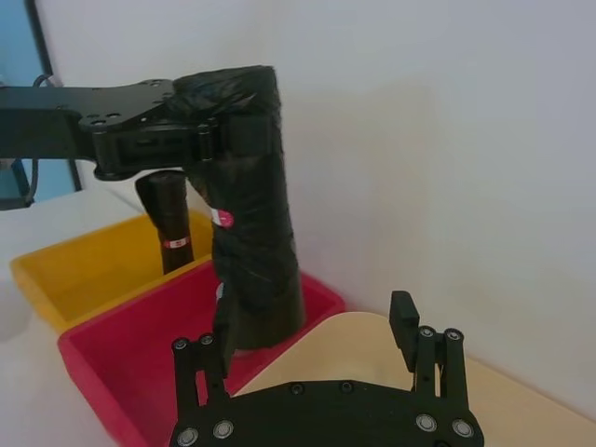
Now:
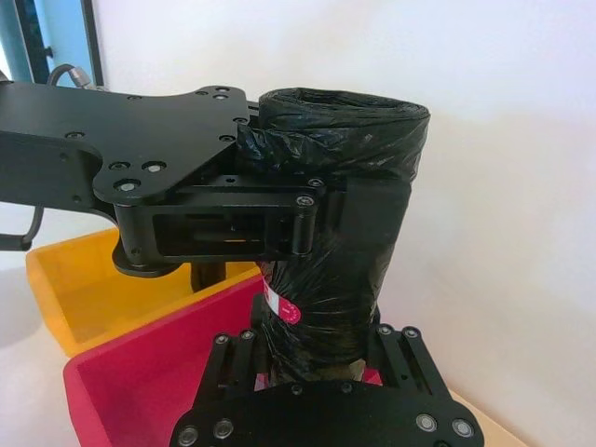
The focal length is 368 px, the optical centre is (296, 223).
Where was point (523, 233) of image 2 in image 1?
[409, 177]
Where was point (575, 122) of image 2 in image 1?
[423, 89]
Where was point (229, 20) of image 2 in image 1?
[171, 40]
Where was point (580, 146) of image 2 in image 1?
[429, 106]
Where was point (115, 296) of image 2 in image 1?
[96, 293]
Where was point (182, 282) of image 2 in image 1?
[156, 274]
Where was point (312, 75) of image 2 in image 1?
hidden
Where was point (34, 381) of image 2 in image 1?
[31, 367]
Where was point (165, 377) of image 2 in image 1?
[148, 348]
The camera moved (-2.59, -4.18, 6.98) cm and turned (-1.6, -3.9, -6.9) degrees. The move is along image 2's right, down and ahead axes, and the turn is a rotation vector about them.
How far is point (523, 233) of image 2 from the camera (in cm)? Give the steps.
Same point in image 1: (409, 177)
Lens distortion: small
Without the rotation = (409, 177) rotated by (1.6, 3.9, 6.9) degrees = (443, 181)
Shift in x = 443 - 523 = -80 px
Pixels from centre = 443 - 296 = 147 px
Depth = (focal length · move right - pixels from centre · move ahead) / shift = (368 · (-2.59) - 147 · 6.98) / (-80) = (-953.12 - 1026.06) / (-80) = -1979.18 / (-80) = 24.7 cm
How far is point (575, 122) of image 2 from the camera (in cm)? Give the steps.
Same point in image 1: (423, 89)
Lens distortion: small
Without the rotation = (423, 89) rotated by (1.6, 3.9, 6.9) degrees = (470, 92)
Shift in x = 470 - 575 = -105 px
Pixels from centre = 470 - 296 = 174 px
Depth = (focal length · move right - pixels from centre · move ahead) / shift = (368 · (-2.59) - 174 · 6.98) / (-105) = (-953.12 - 1214.52) / (-105) = -2167.64 / (-105) = 20.6 cm
